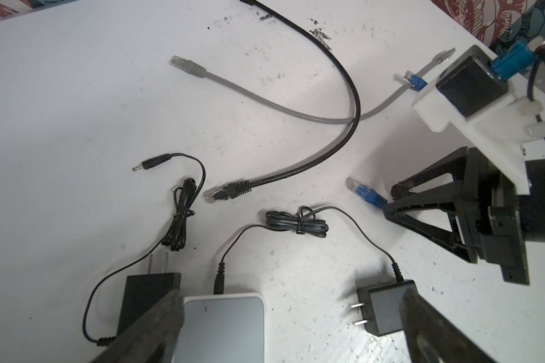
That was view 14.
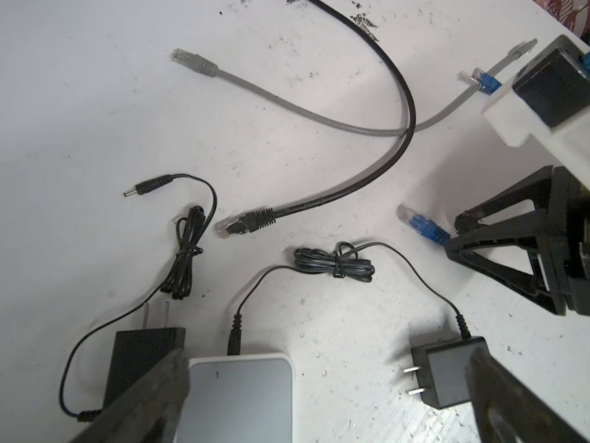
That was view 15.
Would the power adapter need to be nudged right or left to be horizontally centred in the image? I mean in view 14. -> left
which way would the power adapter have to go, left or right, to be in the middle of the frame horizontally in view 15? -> left
